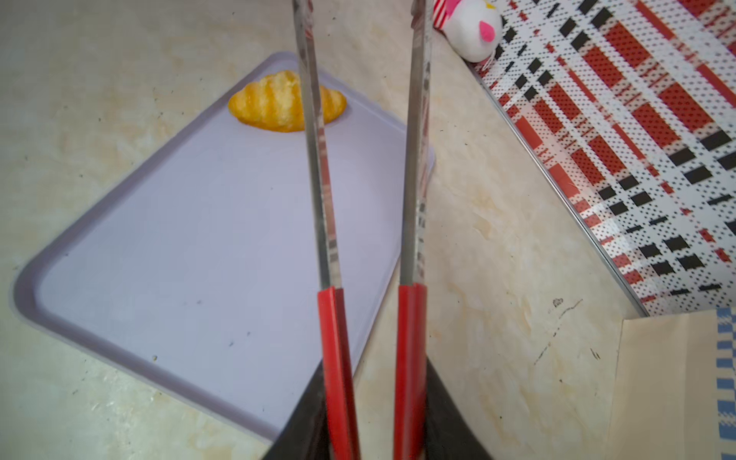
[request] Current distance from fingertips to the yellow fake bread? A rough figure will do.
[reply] 29 cm
